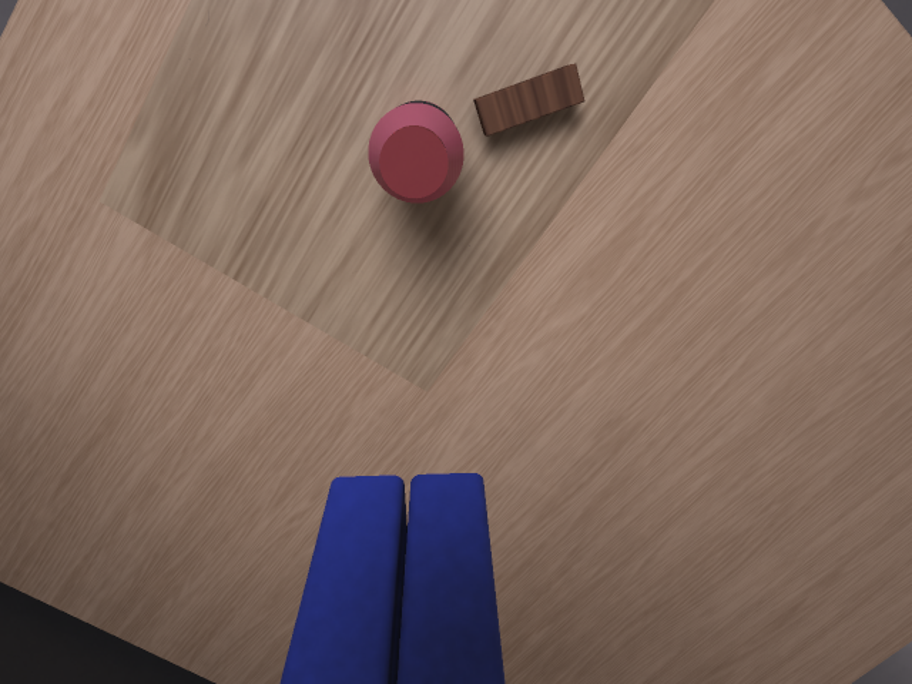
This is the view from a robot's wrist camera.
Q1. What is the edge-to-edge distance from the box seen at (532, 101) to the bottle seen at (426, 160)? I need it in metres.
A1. 0.015 m

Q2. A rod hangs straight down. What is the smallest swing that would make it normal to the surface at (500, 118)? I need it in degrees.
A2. 0 deg

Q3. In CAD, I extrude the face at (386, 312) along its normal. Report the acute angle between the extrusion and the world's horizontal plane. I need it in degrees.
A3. 90 deg

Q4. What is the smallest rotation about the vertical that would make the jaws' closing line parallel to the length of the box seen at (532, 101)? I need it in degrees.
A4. 18 deg

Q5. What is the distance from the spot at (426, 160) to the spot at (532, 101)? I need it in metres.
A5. 0.116 m

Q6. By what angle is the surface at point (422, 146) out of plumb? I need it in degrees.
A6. 90 deg

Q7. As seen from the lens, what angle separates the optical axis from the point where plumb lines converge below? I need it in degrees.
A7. 23 deg

